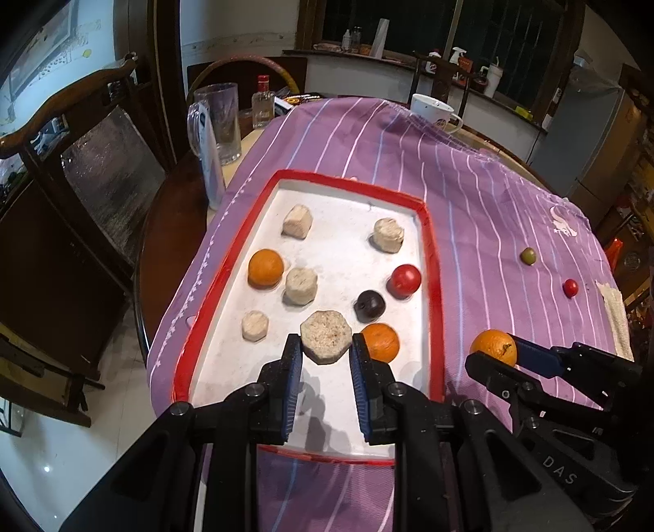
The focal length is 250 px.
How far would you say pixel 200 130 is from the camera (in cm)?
24.3

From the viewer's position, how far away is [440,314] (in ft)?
0.695

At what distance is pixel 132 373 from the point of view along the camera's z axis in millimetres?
799

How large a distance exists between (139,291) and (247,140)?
1.288 ft

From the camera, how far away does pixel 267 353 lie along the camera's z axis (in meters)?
0.202

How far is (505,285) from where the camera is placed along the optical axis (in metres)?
0.277

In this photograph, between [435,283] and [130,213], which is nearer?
[435,283]

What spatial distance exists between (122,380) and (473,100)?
8.221ft

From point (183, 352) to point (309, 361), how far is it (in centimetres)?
10.4

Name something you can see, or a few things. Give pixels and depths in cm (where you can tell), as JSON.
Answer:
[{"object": "small bottle", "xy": [263, 102], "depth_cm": 46.1}, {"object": "smartphone", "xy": [211, 164], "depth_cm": 27.2}, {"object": "red fruit", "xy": [406, 280], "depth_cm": 23.3}, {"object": "beige octagonal chunk", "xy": [326, 338], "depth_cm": 10.9}, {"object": "glass mug", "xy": [219, 123]}, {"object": "dark fruit", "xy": [369, 306], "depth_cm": 21.6}]

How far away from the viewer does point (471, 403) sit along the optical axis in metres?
0.064

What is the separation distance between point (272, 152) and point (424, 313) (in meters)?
0.308

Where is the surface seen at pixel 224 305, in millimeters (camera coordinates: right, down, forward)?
(-95, 29, 222)

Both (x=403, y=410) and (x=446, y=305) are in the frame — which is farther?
(x=446, y=305)

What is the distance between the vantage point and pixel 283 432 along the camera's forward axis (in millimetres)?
66

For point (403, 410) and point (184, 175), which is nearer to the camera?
point (403, 410)

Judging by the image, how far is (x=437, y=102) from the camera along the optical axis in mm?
452

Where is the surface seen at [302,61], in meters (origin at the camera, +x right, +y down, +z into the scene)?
(-0.140, -1.284, 1.095)
